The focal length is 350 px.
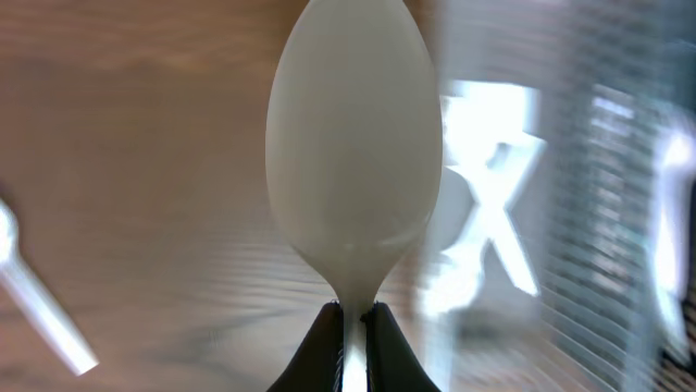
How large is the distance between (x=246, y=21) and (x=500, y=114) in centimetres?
20.8

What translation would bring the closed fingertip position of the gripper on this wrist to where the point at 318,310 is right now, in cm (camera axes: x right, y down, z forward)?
(-2.6, 5.8, 19.0)

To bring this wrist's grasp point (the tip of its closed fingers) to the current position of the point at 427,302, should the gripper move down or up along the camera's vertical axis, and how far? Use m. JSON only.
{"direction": "down", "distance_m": 0.053}

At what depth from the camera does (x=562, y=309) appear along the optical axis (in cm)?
30.1

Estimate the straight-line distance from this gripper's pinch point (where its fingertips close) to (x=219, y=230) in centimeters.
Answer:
20.4

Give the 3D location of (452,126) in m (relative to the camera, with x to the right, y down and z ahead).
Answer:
(0.081, -0.055, 0.280)

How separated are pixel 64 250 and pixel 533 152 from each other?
1.223ft

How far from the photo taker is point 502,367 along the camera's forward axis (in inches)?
11.91

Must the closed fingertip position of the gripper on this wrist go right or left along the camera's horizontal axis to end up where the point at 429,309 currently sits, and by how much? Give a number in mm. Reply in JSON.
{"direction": "right", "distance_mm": 66}

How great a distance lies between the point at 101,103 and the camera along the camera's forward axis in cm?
25.5

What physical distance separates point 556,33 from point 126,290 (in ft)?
1.287

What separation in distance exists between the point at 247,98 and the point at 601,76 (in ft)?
0.933

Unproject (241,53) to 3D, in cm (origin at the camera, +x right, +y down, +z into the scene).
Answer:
(-8.1, -10.6, 26.1)

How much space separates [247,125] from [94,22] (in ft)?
0.421

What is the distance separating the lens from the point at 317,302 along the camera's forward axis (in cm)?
28.4

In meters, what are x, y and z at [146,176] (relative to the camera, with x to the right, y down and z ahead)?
(-0.154, -0.015, 0.263)

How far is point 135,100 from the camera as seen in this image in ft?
0.844

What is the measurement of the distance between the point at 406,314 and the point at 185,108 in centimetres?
23.6

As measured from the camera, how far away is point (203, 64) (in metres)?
0.259

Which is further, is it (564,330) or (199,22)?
(564,330)

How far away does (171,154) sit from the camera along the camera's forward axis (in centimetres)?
26.3

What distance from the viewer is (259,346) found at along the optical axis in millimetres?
283

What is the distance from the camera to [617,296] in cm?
30.5

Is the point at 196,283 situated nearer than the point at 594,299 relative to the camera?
Yes

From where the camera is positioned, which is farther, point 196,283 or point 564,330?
point 564,330
